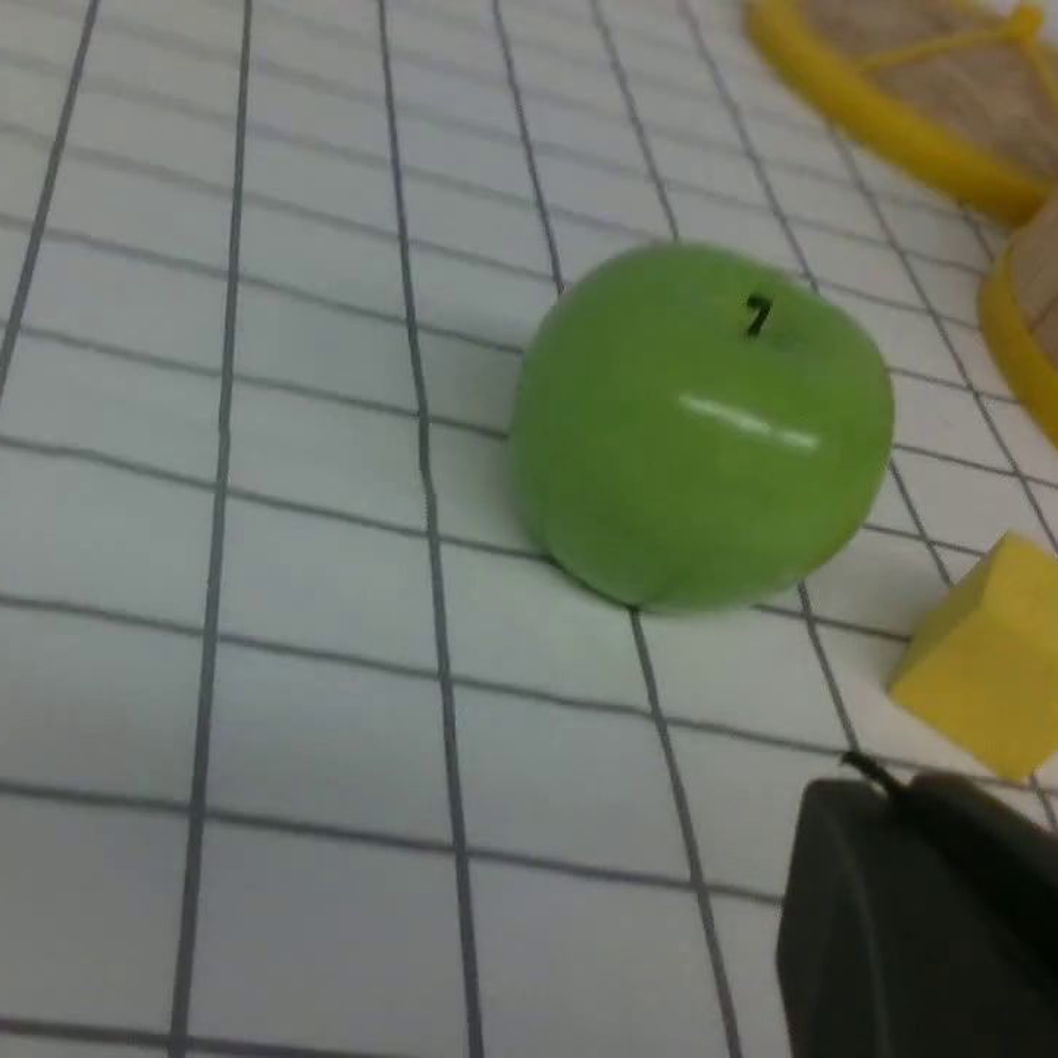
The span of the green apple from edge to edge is 7.5 centimetres.
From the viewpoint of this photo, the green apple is 25.3 centimetres away.
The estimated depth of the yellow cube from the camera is 28.2 centimetres.
